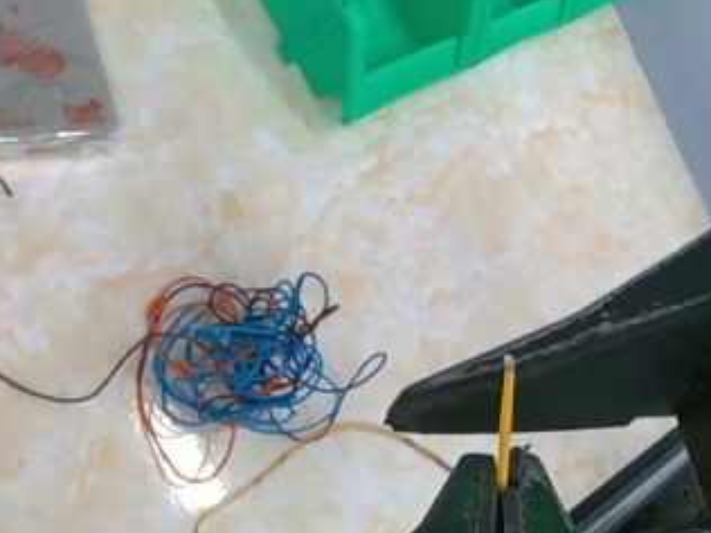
- sensor-to-point (363, 369) distance: 54.8 centimeters
- sensor-to-point (257, 39) distance: 58.1 centimeters
- sensor-to-point (109, 43) distance: 53.1 centimeters
- sensor-to-point (649, 385) distance: 18.3 centimeters
- sensor-to-point (228, 12) distance: 57.6 centimeters
- sensor-to-point (192, 48) distance: 55.6 centimeters
- point (669, 435) depth: 66.6 centimeters
